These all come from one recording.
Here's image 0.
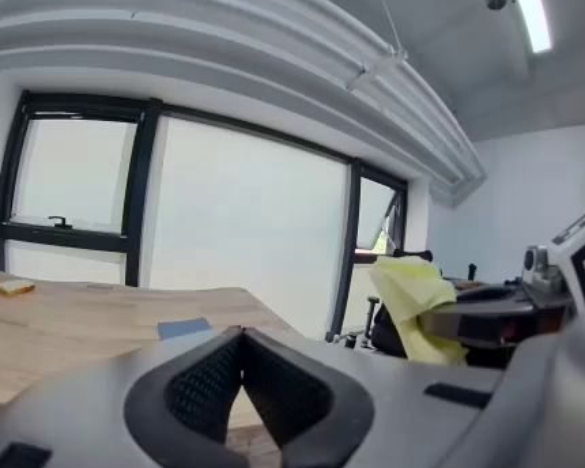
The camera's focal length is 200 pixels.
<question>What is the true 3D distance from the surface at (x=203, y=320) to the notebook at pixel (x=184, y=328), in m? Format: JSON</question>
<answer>{"value_m": 0.081}</answer>
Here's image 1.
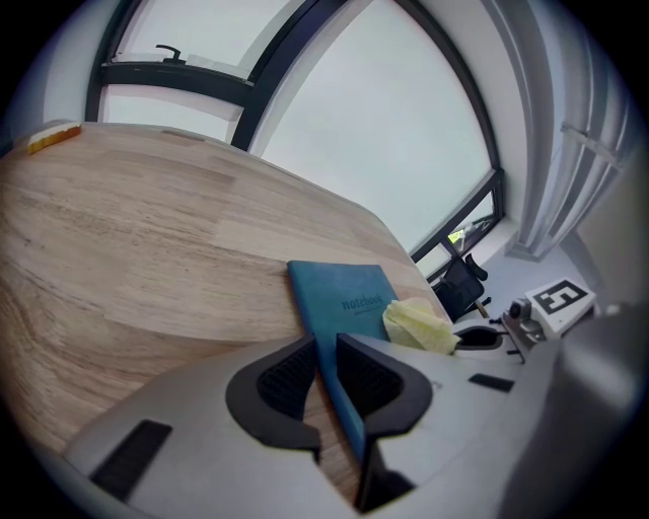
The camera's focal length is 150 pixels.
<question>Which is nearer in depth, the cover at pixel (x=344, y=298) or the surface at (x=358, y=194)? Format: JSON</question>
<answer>{"value": "cover at pixel (x=344, y=298)"}</answer>
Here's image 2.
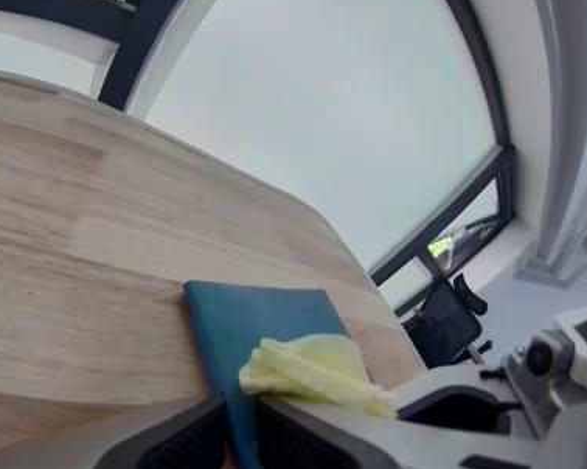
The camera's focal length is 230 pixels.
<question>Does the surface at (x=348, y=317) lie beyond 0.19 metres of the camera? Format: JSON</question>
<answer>{"value": true}</answer>
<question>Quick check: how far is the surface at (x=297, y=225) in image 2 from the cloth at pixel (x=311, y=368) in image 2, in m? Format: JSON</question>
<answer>{"value_m": 0.331}</answer>
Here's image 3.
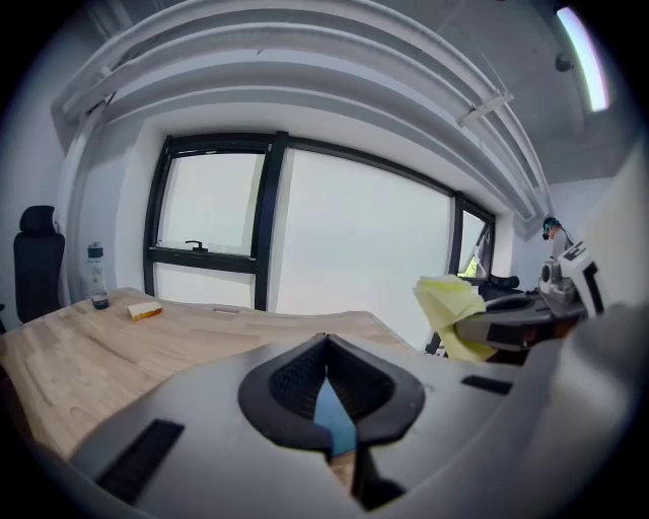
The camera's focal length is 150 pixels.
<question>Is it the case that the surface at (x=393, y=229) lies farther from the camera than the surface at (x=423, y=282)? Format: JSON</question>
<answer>{"value": true}</answer>
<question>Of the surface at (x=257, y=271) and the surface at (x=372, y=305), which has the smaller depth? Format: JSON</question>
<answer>{"value": "surface at (x=257, y=271)"}</answer>
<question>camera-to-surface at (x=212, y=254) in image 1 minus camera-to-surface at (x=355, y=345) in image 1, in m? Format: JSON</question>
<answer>{"value_m": 0.025}</answer>
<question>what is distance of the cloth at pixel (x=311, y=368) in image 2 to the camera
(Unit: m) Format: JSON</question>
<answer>{"value_m": 0.091}</answer>
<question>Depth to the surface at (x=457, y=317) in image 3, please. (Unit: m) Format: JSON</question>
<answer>{"value_m": 0.121}</answer>
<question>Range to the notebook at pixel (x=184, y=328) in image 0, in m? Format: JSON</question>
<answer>{"value_m": 0.498}</answer>
